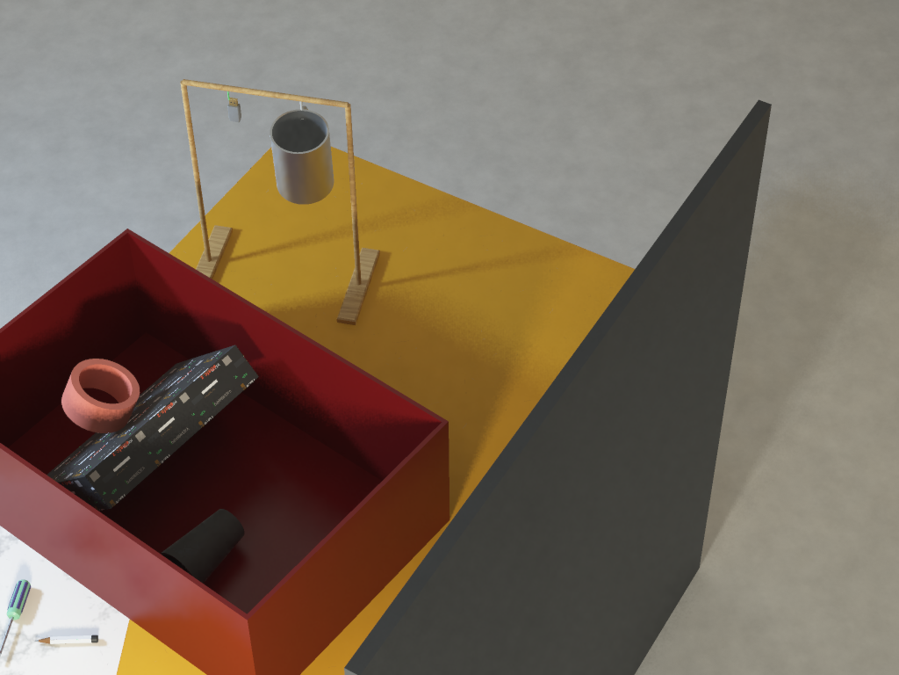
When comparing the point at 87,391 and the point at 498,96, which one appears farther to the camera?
the point at 498,96

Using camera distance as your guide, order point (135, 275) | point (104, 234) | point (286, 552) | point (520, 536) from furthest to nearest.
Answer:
point (104, 234) > point (135, 275) > point (286, 552) > point (520, 536)

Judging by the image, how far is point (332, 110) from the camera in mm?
4370

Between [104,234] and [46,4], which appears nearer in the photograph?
[104,234]

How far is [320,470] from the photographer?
276.2cm

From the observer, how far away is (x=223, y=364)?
8.783 feet

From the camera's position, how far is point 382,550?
2.56 meters

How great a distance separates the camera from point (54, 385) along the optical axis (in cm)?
281.7

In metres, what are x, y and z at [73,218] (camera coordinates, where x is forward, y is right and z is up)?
(4.137, -0.819, 0.259)

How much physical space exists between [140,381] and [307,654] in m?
0.58

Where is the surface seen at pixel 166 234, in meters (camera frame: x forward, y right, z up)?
(4.102, -0.611, 0.223)

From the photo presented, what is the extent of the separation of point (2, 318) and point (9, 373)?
1.26 metres

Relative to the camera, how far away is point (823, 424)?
3.73 metres

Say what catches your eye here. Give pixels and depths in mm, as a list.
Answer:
- box (154,427): 2604 mm

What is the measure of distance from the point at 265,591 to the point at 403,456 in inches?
10.52

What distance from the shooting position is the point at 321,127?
9.064 feet

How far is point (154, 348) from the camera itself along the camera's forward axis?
9.593ft

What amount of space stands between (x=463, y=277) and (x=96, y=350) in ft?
1.93
